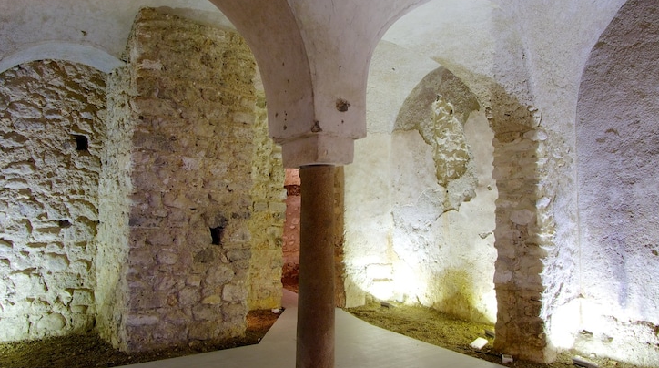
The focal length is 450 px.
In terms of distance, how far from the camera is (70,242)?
4.78 metres

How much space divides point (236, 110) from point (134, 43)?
1.09 meters

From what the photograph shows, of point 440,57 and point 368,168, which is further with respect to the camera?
point 368,168

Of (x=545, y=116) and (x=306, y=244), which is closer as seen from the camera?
(x=306, y=244)

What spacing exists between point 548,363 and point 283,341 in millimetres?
2455

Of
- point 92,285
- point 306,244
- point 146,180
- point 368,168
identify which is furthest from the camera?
point 368,168

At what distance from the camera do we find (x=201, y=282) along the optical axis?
13.8ft

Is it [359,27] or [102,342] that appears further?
[102,342]

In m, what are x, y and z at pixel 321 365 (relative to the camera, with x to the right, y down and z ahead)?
(-0.05, 1.06, 2.56)

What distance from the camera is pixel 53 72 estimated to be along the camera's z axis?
15.5ft

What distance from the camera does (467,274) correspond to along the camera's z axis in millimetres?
5560

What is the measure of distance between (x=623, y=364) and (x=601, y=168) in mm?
1783

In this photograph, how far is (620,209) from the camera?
4096 millimetres

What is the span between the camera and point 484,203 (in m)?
5.46

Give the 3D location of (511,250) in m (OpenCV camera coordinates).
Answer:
(1.72, 0.64, 4.23)

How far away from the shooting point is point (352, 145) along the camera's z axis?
108 inches

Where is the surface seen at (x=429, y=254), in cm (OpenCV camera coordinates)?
(137, 98, 615)

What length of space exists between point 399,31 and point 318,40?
6.26 feet

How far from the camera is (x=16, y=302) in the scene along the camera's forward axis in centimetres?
444

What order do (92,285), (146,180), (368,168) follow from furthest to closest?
1. (368,168)
2. (92,285)
3. (146,180)

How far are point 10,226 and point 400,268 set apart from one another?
4.83m

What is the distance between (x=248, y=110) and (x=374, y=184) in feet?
8.77

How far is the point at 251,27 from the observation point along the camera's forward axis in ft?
9.48
